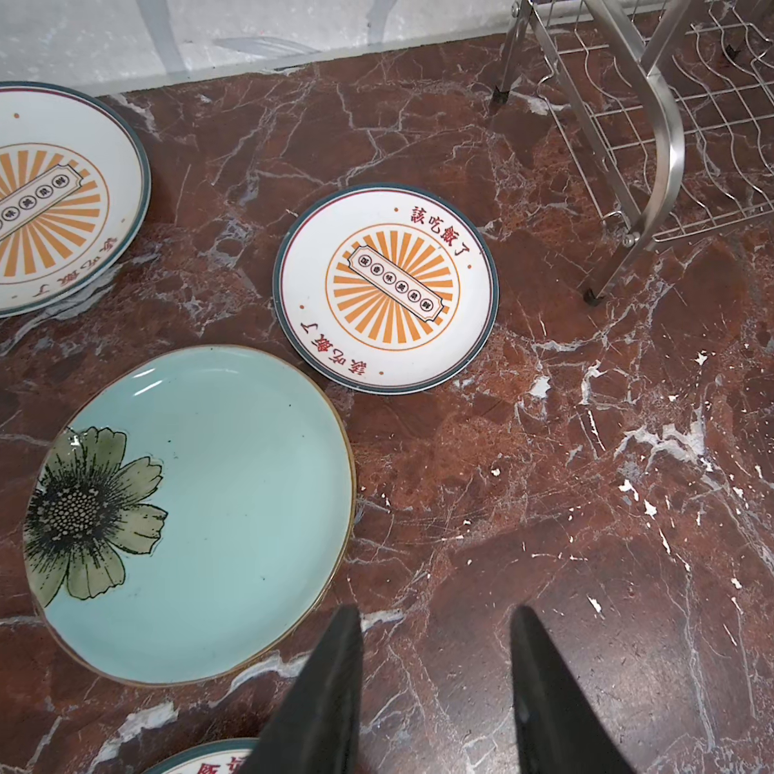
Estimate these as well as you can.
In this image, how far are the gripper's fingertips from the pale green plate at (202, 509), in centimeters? Approx. 25.8 cm
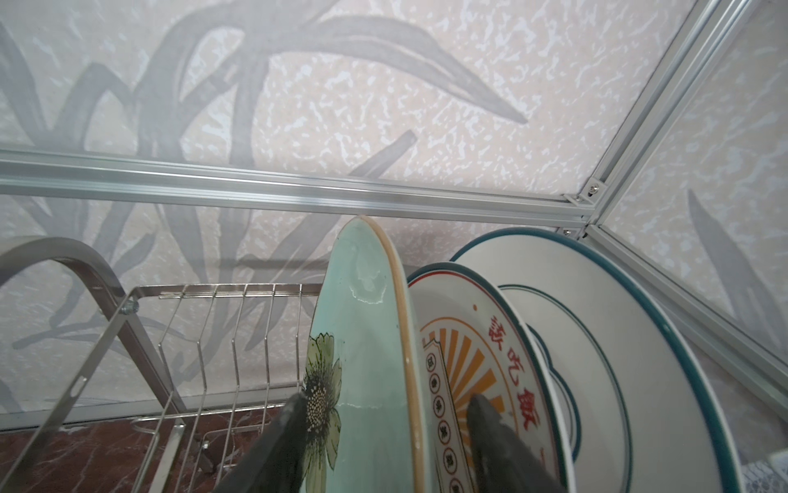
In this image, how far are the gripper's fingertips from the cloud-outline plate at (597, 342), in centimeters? Approx. 11.0 cm
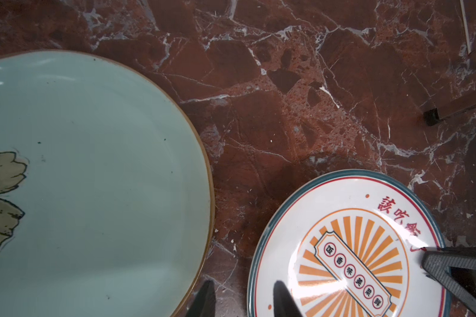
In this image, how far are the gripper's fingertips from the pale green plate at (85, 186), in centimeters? Approx. 13.2 cm
